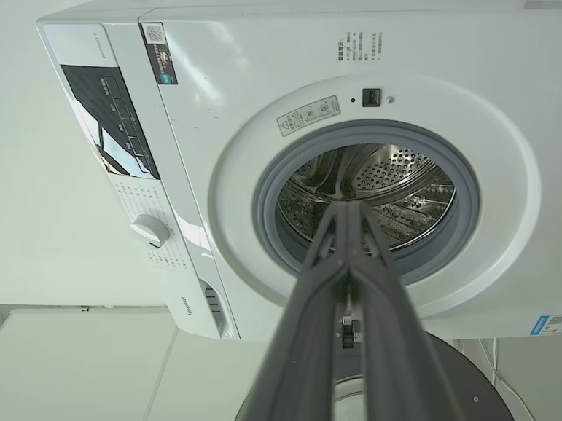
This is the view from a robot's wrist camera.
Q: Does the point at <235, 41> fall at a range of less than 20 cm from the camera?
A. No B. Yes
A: A
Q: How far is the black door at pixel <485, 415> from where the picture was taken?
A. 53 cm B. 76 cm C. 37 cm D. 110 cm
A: A
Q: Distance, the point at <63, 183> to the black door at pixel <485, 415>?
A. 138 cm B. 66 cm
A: A
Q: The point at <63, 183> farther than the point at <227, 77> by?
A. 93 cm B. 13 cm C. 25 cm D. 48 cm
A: A
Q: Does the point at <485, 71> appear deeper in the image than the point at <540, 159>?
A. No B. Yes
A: A
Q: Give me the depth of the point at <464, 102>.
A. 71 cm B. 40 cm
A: B
